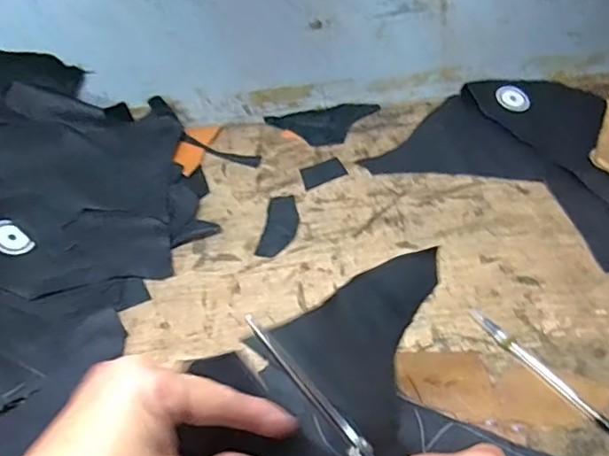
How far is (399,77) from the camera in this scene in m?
0.718

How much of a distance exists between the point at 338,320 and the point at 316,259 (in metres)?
0.227

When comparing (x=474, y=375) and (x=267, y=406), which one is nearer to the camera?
(x=267, y=406)

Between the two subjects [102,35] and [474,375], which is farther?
[102,35]

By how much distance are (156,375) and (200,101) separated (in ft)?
1.836

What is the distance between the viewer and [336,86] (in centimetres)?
71.6

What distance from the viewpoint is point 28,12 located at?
0.632m

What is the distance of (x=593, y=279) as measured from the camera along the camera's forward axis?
1.625 ft

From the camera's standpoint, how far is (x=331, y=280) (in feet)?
1.764

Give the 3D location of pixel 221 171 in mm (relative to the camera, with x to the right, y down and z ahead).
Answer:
(-96, -66, 667)

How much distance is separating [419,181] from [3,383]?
0.439m

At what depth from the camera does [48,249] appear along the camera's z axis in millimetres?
590

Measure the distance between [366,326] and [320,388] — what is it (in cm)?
6.6

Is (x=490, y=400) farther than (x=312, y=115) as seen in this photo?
No

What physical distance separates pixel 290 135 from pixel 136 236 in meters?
0.223

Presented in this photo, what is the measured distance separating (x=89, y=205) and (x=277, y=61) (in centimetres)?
27.6

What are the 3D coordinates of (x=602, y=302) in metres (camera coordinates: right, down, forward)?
(0.265, 0.066, 0.476)

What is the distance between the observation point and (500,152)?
24.74 inches

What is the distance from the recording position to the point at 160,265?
0.574 meters

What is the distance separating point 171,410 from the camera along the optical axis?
21.4cm

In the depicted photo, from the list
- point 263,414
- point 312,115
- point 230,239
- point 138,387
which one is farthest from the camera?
point 312,115

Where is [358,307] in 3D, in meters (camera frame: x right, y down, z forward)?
(0.034, 0.050, 0.344)

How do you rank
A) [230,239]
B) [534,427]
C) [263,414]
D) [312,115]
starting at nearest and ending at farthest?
[263,414] < [534,427] < [230,239] < [312,115]
